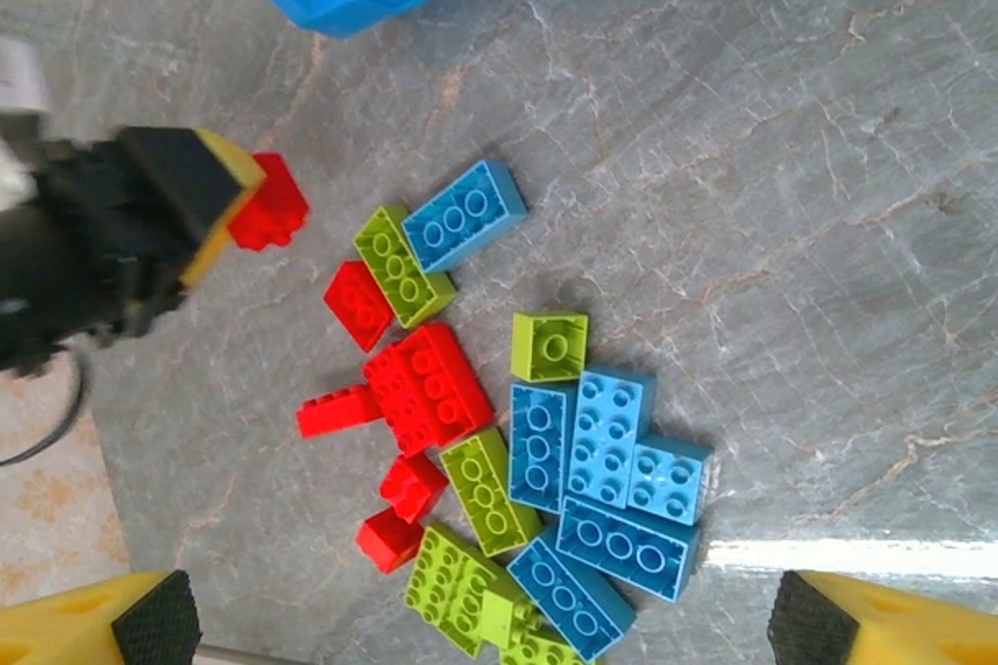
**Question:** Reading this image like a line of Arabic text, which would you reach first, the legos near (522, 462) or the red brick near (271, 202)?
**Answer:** the legos

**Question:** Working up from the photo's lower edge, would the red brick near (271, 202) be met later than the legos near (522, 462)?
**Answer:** yes

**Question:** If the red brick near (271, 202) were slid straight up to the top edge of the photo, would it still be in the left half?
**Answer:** yes

